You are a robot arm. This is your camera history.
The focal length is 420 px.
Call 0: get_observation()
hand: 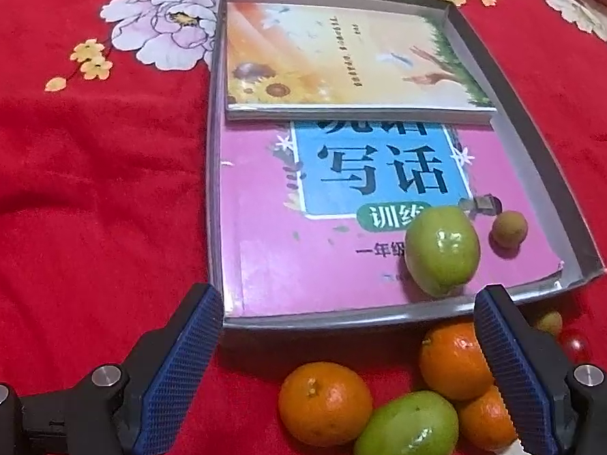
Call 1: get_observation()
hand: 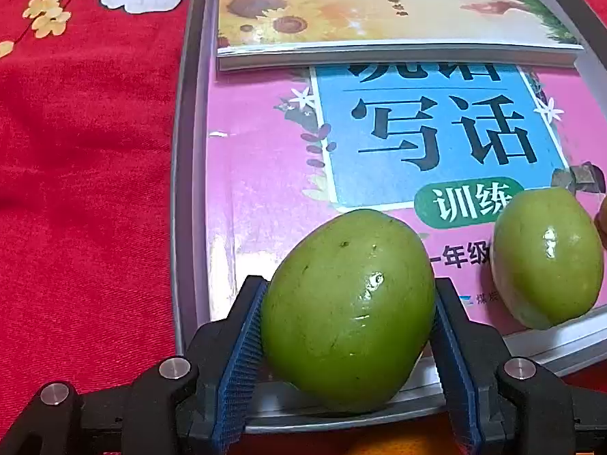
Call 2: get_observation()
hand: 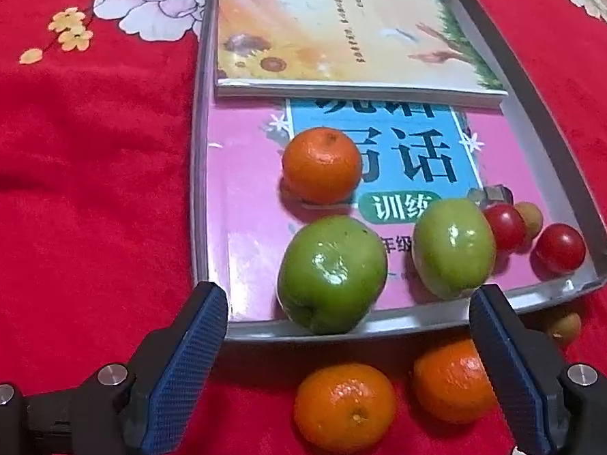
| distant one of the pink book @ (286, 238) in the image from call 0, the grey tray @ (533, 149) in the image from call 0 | grey tray |
